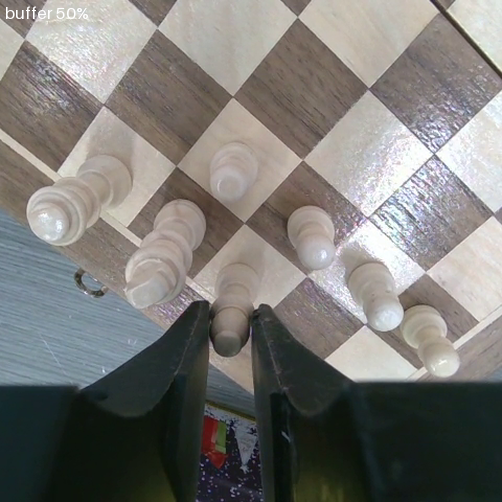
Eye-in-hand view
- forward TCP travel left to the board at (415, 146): 3.9 cm.
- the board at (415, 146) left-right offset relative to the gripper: Right 6.1 cm.
